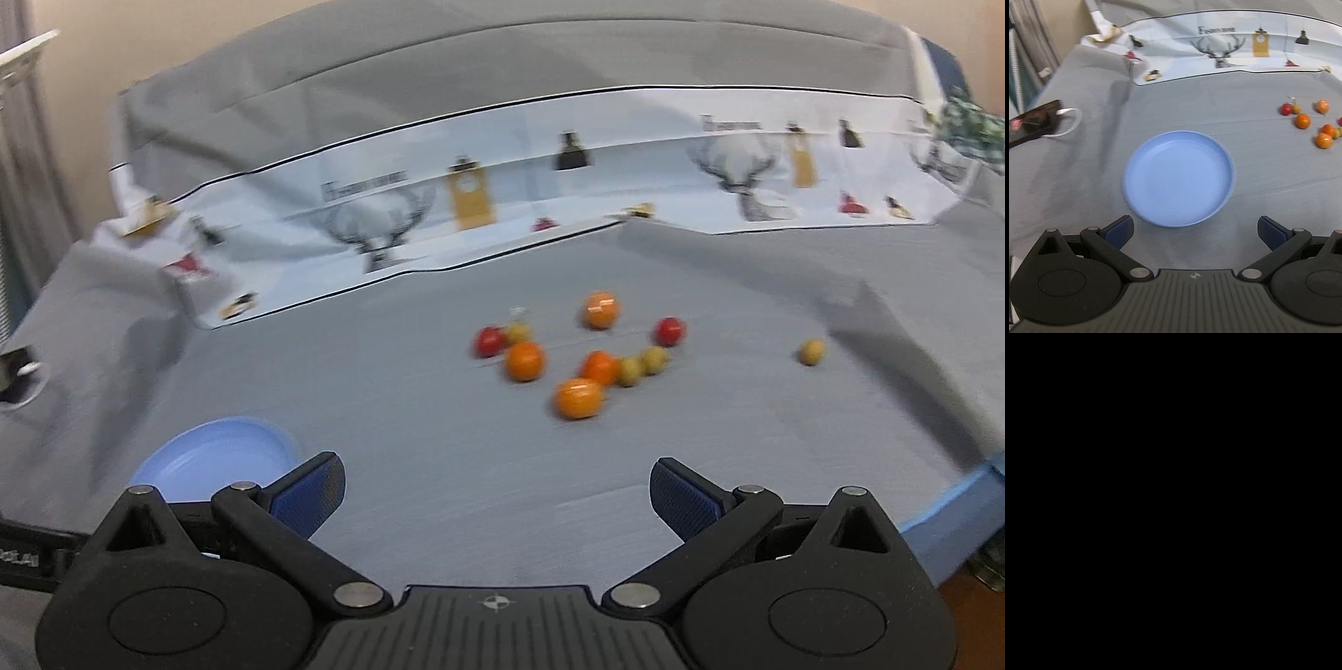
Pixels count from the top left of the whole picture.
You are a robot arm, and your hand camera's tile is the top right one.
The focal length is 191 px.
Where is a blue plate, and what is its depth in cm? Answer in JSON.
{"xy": [1177, 215], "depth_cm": 31.3}
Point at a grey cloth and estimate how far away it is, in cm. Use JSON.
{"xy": [1074, 179], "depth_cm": 26.7}
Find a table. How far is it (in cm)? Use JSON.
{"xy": [1254, 163], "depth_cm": 36.7}
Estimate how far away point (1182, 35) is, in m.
0.516
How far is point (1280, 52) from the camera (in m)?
0.559
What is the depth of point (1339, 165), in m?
0.348
